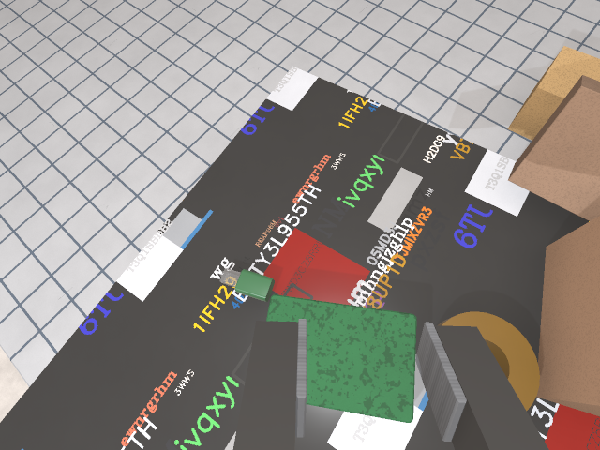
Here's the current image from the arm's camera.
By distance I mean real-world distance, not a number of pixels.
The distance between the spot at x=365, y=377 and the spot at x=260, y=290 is 10 cm.
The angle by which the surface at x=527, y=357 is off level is 0 deg.
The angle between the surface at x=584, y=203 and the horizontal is 60 deg.
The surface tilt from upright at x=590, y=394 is 0 deg.
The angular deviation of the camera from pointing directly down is 23 deg.
